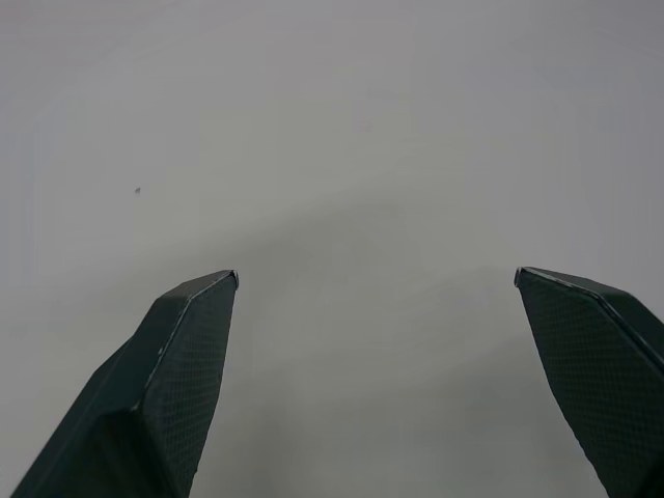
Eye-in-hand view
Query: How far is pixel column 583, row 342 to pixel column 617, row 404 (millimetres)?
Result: 13
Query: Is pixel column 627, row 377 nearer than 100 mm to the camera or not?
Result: yes
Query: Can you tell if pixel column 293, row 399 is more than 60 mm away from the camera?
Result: yes
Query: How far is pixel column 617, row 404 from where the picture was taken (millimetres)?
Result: 65
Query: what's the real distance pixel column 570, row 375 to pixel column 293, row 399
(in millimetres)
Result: 72
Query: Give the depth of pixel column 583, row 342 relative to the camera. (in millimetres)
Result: 75
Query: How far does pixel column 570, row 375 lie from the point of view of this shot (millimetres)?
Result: 78
